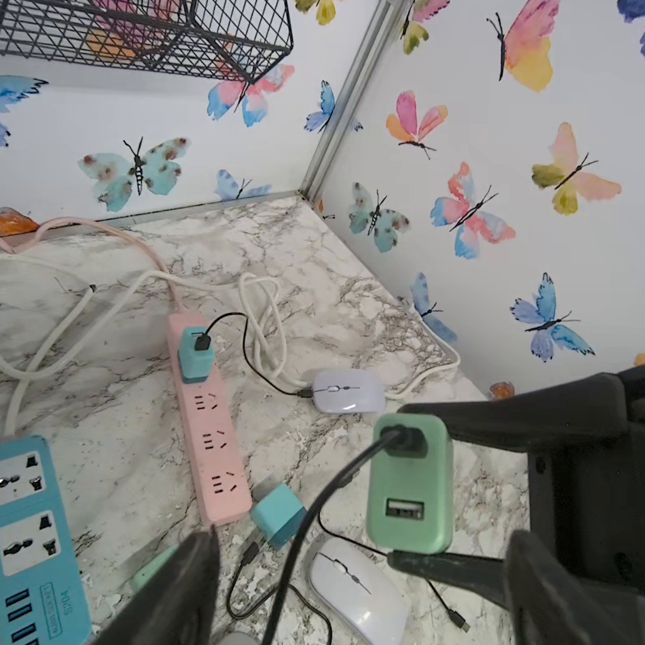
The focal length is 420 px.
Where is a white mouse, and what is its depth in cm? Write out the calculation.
Location: (347, 391)
Edge pixels: (312, 391), (385, 391)
Size in the image = 385 - 312 = 73 px
True size ≈ 10.4 cm
Distance from the camera = focal length × true size / size in the image = 420 × 10.4 / 73 = 59.8 cm
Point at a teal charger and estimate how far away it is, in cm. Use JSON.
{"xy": [193, 361], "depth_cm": 43.4}
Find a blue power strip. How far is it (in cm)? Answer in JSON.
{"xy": [28, 550], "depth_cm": 31.2}
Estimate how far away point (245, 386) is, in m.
0.523
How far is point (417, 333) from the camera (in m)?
0.762
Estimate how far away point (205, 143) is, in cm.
64.2
